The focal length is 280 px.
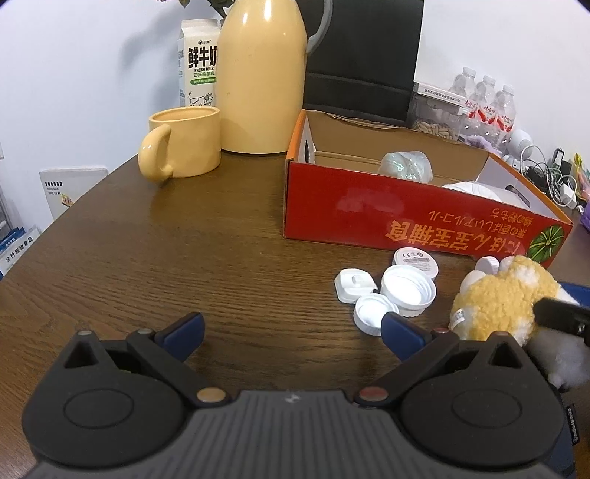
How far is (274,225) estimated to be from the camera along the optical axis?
0.844 ft

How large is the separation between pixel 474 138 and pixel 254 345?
20.27 inches

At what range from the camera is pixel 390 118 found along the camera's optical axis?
0.482 metres

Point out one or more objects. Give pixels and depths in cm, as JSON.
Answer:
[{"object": "milk carton", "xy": [199, 69], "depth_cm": 40.5}, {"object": "fluffy yellow-and-white plush toy", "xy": [499, 306], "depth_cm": 11.2}, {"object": "dark wooden table", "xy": [184, 240], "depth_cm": 22.8}, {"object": "red cardboard box", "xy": [406, 217], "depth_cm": 21.3}]

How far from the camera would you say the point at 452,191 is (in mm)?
192

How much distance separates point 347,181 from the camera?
0.651 feet

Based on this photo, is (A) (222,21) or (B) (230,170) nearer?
(B) (230,170)

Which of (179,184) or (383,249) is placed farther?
(179,184)

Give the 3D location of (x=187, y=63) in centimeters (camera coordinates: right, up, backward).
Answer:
(-18.7, 31.0, -39.0)

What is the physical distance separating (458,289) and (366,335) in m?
0.103

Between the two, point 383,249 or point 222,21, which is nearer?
point 383,249

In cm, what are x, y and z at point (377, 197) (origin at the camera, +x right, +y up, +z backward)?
(6.3, 3.3, -20.4)

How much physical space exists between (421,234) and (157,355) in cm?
21.6

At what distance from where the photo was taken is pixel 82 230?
0.227 m

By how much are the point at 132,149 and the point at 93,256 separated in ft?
2.082

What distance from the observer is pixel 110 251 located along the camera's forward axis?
20.6 centimetres

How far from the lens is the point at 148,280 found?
0.613ft

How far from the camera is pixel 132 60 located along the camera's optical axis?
527mm
